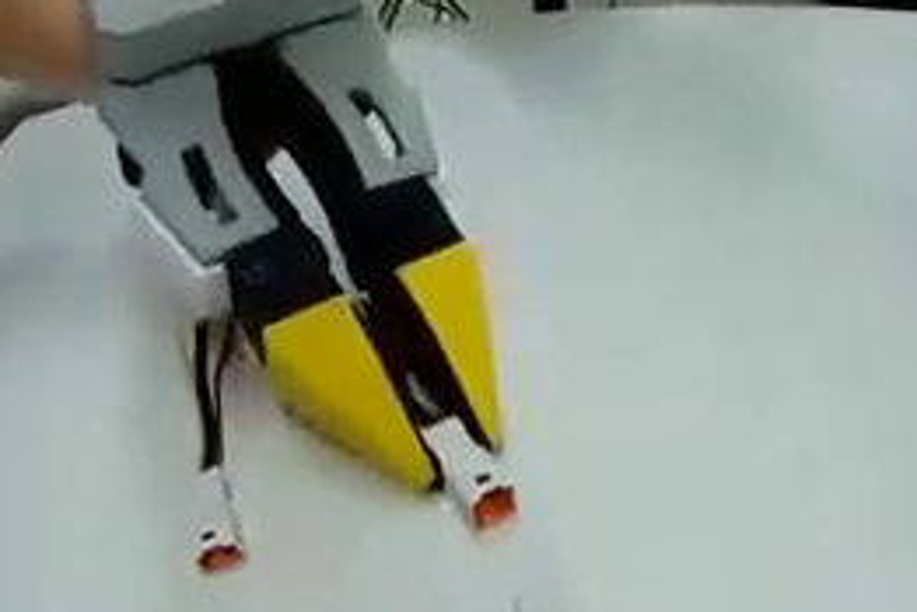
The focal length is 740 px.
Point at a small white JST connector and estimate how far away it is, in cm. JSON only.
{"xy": [474, 480], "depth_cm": 16.0}
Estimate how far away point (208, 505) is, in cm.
15.6
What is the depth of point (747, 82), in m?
0.41
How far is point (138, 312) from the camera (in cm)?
22.9
